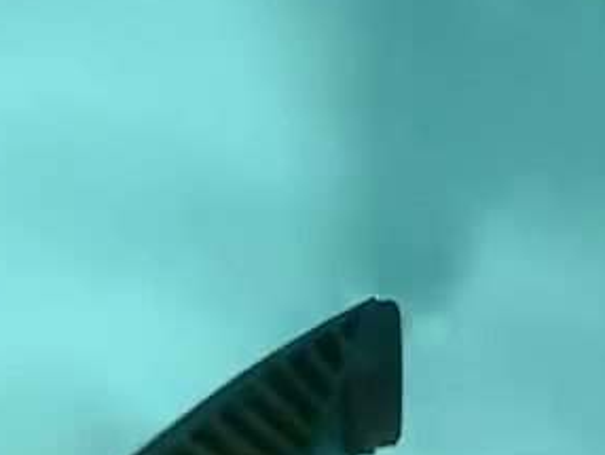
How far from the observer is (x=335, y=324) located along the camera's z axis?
12.3cm

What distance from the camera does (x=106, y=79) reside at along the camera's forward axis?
0.132 m

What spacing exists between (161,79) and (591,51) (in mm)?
56

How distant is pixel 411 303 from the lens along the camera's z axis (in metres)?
0.135

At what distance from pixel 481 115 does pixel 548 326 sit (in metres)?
0.032

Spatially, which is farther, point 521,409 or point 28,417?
point 28,417

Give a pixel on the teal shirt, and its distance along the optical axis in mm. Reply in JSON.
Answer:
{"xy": [193, 92], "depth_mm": 130}

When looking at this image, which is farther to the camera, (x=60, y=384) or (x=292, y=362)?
(x=60, y=384)

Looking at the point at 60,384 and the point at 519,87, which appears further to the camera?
the point at 60,384

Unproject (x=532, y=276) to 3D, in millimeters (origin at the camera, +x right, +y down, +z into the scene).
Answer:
(31, 7, 128)

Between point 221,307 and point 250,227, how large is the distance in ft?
0.045

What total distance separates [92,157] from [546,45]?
64 mm

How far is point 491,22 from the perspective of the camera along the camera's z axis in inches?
4.56

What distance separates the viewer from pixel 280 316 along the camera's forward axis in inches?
5.54

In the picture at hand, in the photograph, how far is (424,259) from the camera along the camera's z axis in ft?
0.431

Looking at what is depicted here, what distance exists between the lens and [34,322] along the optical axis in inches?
5.92

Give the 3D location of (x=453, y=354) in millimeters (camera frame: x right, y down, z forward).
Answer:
(21, 18, 136)

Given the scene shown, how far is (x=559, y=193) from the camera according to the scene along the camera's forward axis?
0.402 feet
